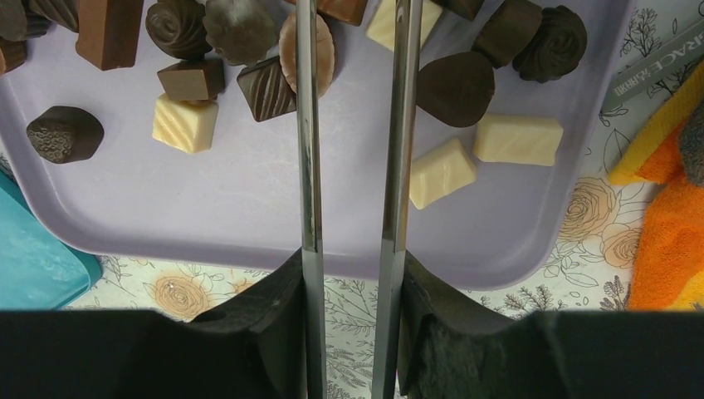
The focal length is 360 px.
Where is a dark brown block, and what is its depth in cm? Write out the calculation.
Pixel: (192, 79)
Endpoints: (162, 84), (224, 78)
Size in the image = √((224 − 162)² + (84 − 78)²) = 62 px
True size ≈ 2.8 cm
Depth = focal length × true size / size in the image = 360 × 2.8 / 62 = 16.3 cm
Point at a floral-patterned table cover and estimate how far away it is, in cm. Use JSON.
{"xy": [580, 282], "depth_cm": 21.3}
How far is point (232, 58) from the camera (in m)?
0.15
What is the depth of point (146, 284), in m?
0.26
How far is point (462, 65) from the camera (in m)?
0.15
